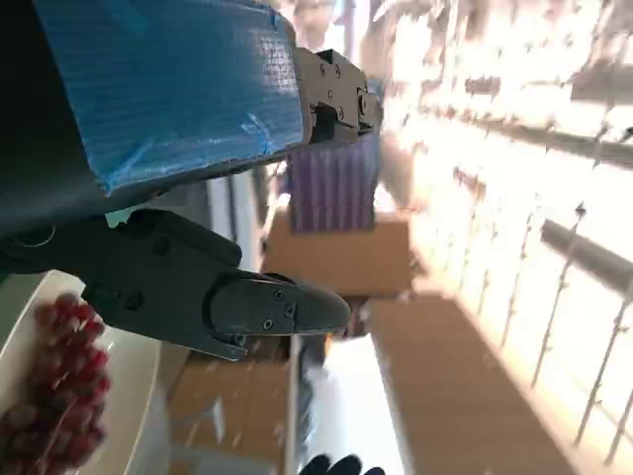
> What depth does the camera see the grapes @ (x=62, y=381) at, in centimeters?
Depth: 31.2 cm.
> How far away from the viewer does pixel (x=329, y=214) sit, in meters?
1.496 m from the camera.
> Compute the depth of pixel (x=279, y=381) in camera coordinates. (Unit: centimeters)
About 180.4 cm.
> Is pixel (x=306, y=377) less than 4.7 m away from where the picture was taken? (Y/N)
Y
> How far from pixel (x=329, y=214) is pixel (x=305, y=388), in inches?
It comes to 35.8 in.
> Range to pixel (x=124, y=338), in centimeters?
It's about 42.3 cm away.
